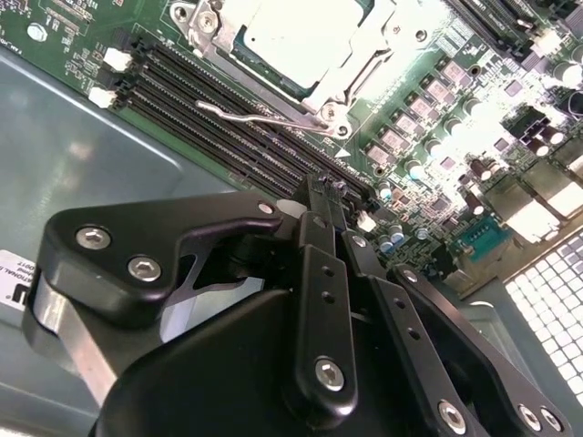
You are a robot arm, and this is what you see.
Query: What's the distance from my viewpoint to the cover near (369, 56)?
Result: ~6.5 inches
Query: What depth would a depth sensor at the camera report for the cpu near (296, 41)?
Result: ~6.3 inches
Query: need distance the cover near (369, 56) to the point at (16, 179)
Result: ~8.0 inches
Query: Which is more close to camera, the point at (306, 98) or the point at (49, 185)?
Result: the point at (306, 98)
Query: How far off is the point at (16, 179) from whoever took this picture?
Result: ~8.0 inches
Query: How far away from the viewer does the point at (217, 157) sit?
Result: ~7.8 inches
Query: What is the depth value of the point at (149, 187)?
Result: ~7.7 inches
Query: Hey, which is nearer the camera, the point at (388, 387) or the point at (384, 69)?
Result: the point at (388, 387)
